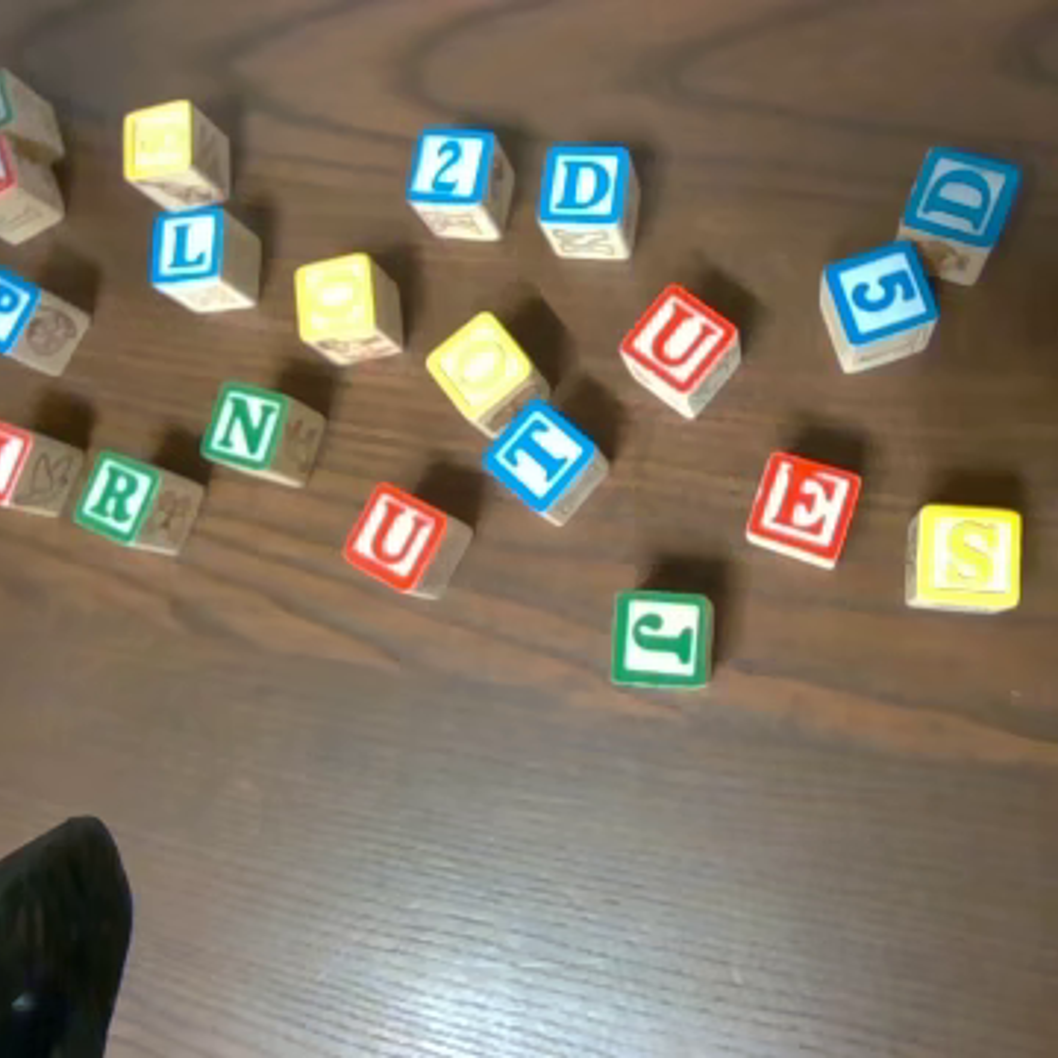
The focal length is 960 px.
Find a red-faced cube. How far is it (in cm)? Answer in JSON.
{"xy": [806, 489], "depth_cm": 30.7}
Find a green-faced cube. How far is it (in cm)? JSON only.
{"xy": [662, 618], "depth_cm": 31.0}
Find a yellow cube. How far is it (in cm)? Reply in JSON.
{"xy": [962, 539], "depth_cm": 29.4}
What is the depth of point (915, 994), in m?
0.304
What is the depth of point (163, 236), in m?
0.375
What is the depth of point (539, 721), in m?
0.344
